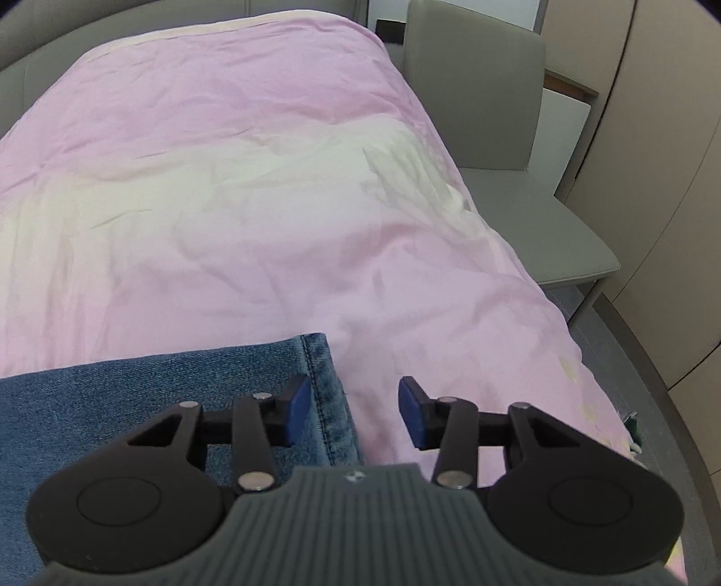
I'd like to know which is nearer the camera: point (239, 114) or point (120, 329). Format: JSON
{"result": "point (120, 329)"}
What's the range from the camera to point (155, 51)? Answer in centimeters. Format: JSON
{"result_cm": 40.5}
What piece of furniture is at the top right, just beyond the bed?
A grey chair
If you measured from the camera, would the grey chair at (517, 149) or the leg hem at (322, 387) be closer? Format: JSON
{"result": "leg hem"}
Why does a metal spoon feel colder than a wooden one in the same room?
Metal conducts heat away from your hand faster than wood does.
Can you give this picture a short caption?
Denim on a pastel bed beneath a gripper
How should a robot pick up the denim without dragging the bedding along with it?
Pinch only the denim near its stitched edge and lift it straight up gently, without gripping the sheet below.
